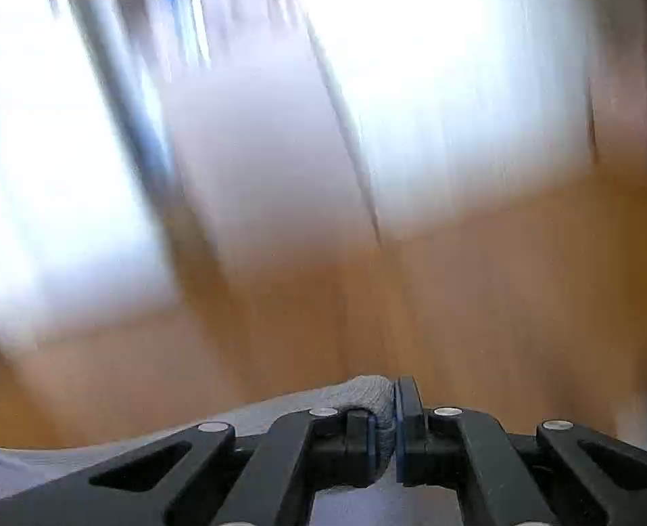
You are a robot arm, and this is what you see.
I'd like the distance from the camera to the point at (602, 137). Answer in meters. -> 1.069
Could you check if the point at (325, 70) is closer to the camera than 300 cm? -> Yes
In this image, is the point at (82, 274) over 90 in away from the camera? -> No
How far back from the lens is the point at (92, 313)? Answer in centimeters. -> 144.8
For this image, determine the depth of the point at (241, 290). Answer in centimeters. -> 114.2
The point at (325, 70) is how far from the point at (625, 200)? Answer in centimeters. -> 82.9
